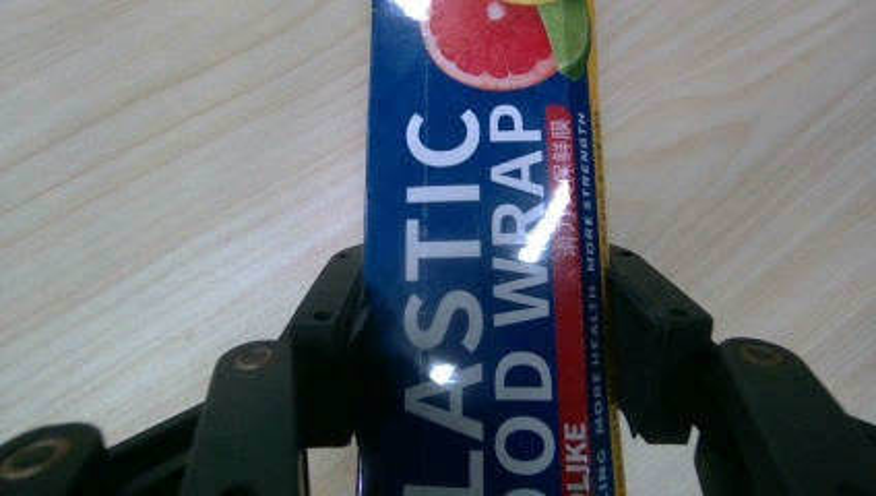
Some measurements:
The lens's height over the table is 163 millimeters.
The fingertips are 51 millimeters off the table.
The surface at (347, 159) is 0 millimeters above the table.
